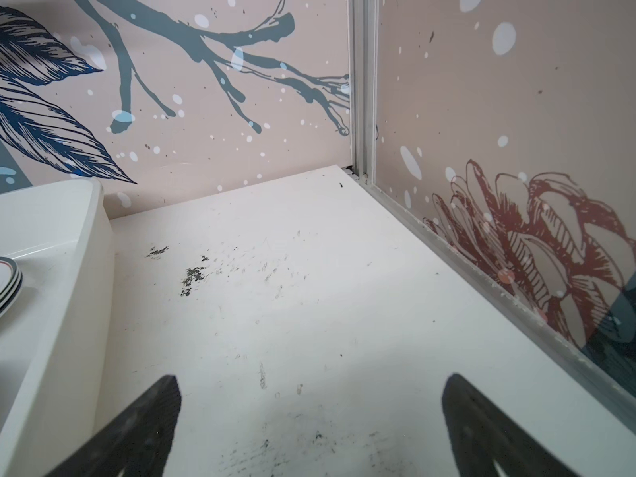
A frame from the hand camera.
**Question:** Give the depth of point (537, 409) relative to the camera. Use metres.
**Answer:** approximately 0.188 metres

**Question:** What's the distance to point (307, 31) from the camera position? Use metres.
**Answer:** approximately 0.436 metres

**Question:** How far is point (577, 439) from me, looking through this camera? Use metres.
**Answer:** approximately 0.174 metres

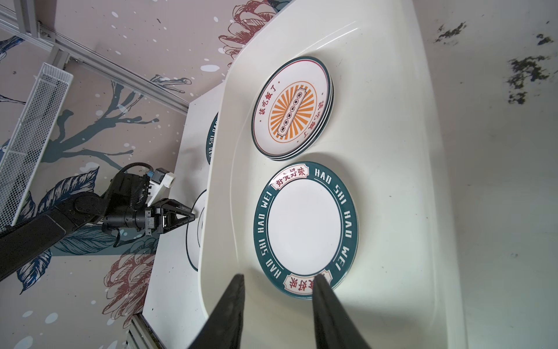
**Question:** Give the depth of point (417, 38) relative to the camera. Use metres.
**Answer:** approximately 0.173 metres

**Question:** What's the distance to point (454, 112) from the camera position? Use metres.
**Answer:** approximately 0.216 metres

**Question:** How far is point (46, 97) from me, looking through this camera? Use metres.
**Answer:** approximately 0.510 metres

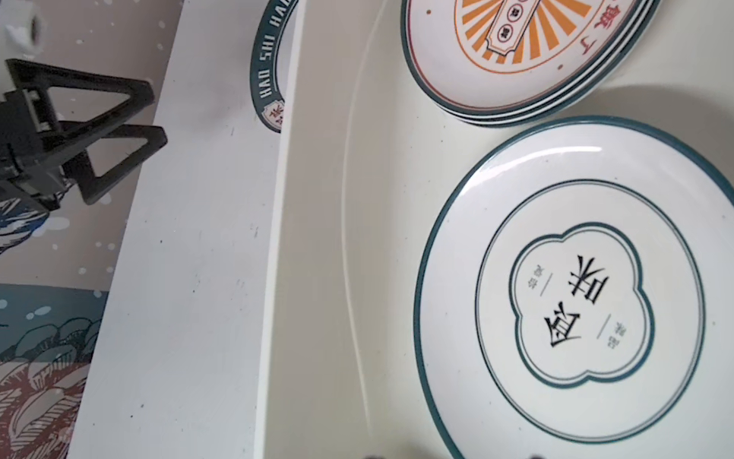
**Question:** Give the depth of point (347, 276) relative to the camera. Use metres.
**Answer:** approximately 0.346 metres

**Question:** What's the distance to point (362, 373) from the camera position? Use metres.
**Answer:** approximately 0.342 metres

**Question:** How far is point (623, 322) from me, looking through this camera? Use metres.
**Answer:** approximately 0.227 metres

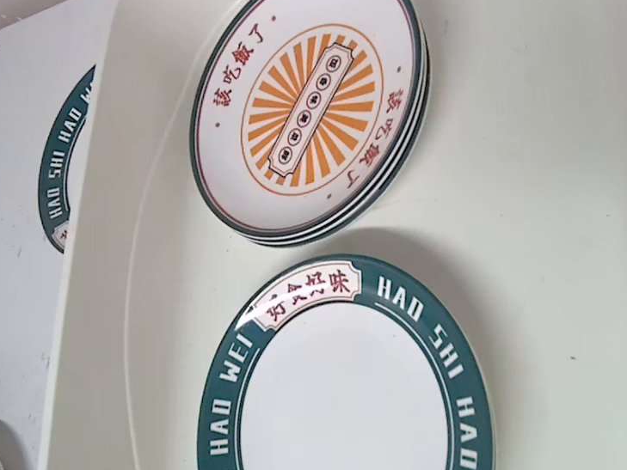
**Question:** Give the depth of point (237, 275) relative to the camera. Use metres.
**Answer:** approximately 0.403 metres

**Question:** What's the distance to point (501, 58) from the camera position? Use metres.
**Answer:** approximately 0.327 metres

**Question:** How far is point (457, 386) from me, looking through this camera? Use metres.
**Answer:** approximately 0.280 metres

